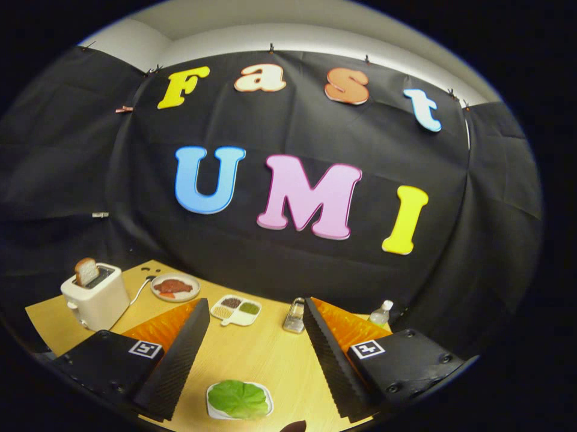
sensor-to-wooden table @ (256, 354) distance: 15.4 inches
3D dist point (304, 344) to the wooden table @ (256, 354): 5.8 inches
point (251, 274) depth value: 30.0 inches
estimated depth of point (202, 284): 28.3 inches
point (216, 221) distance to camera: 29.7 inches
point (202, 284) to point (424, 237) dist: 37.2 inches
